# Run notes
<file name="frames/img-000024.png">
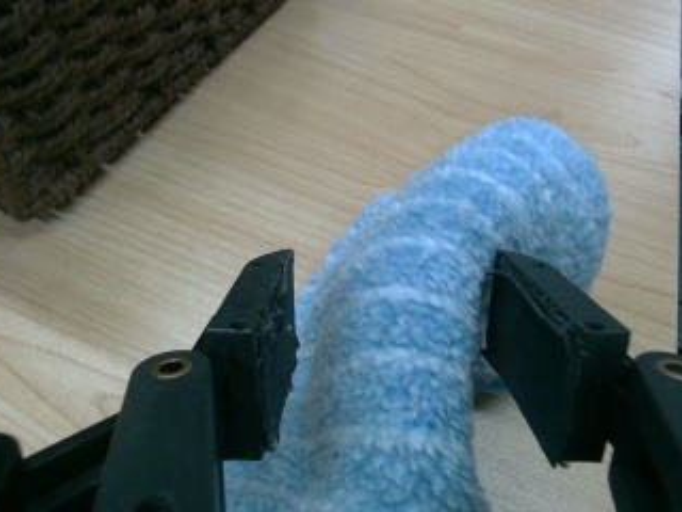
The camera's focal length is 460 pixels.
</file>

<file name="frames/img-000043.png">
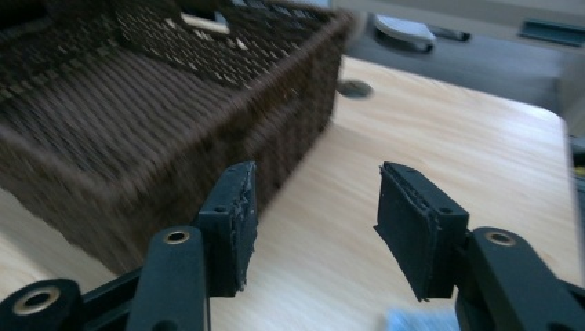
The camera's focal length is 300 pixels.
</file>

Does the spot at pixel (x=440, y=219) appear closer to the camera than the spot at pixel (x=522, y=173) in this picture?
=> yep
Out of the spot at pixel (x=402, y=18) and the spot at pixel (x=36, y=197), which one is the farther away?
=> the spot at pixel (x=402, y=18)
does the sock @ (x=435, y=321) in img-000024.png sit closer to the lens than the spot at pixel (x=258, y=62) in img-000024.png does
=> yep
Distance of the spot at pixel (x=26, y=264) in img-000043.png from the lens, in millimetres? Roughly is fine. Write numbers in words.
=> two hundred twenty-eight millimetres
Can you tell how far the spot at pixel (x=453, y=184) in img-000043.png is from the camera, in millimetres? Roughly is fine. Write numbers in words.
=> two hundred ninety-two millimetres
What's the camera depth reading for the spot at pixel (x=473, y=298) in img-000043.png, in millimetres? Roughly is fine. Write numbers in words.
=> sixty-four millimetres
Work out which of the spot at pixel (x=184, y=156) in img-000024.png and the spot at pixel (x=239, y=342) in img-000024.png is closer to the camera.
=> the spot at pixel (x=239, y=342) in img-000024.png
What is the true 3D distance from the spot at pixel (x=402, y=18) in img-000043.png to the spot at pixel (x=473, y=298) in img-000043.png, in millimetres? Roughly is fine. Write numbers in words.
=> one thousand five hundred thirty-eight millimetres
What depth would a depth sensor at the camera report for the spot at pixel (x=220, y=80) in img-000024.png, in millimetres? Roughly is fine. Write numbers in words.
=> two hundred fifty millimetres
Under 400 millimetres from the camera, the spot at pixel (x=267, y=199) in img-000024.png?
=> yep
